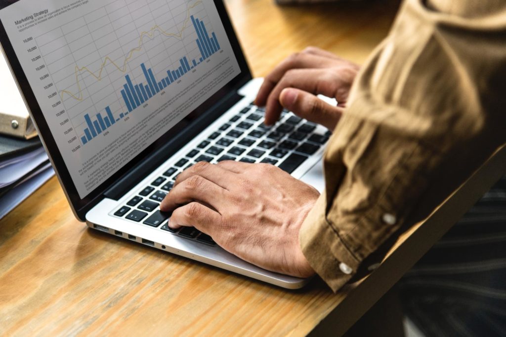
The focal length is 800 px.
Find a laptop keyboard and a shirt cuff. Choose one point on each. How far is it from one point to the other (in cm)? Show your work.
Laptop keyboard: at (231, 147), depth: about 87.4 cm
Shirt cuff: at (326, 248), depth: about 67.7 cm
Gap in the image plane: about 12.5 cm
Depth gap = 87.4 - 67.7 = 19.7 cm
Distance = sqrt(gap in the image plane^2 + depth gap^2) = sqrt(12.5^2 + 19.7^2) = 23.3 cm
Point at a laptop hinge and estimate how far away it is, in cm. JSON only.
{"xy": [170, 148], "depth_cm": 87.5}
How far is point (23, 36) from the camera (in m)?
0.74
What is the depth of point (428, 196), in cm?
62.9
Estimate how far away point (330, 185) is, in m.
0.65
